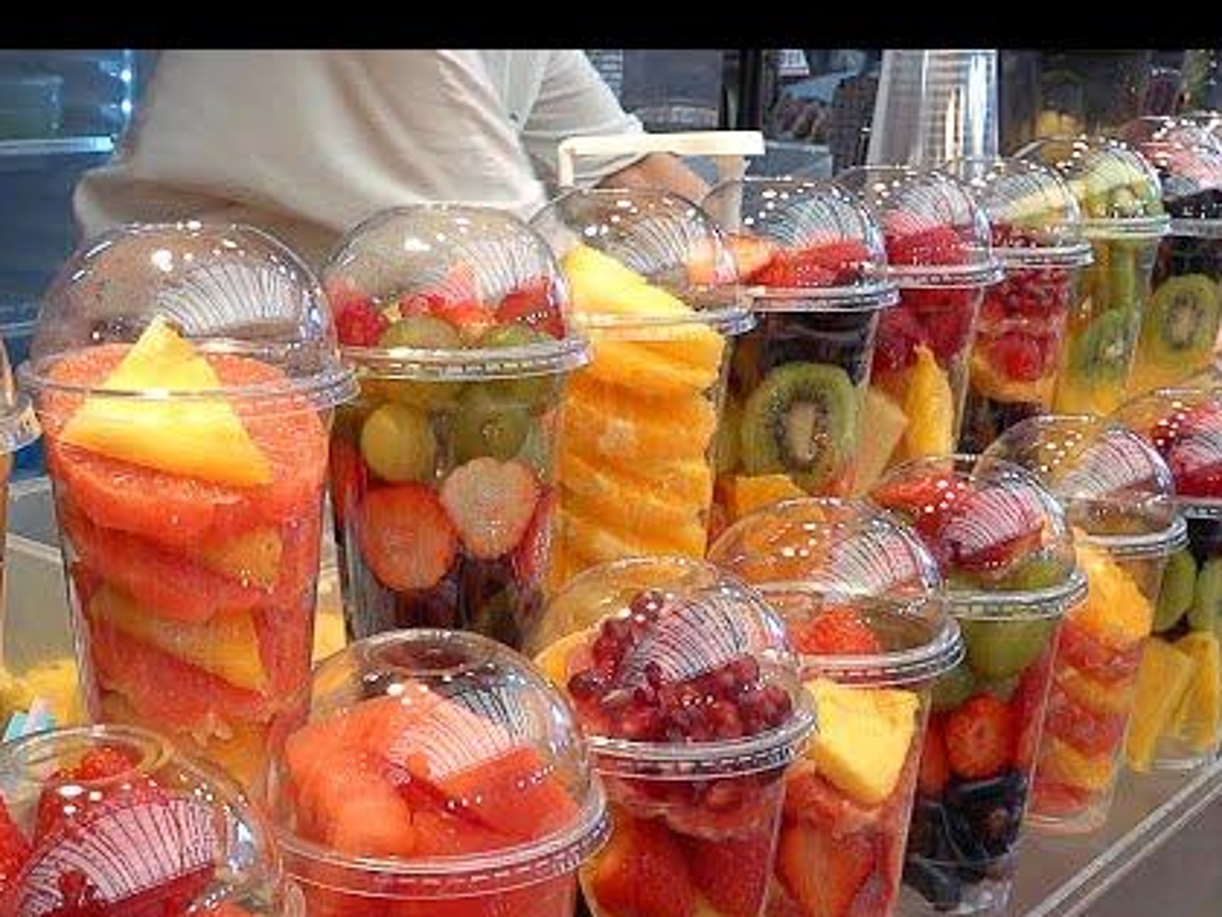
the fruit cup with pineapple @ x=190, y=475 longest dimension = 15 cm
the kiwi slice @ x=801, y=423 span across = 5 cm
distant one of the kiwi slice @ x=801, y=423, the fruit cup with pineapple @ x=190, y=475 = the kiwi slice
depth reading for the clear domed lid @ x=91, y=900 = 67 cm
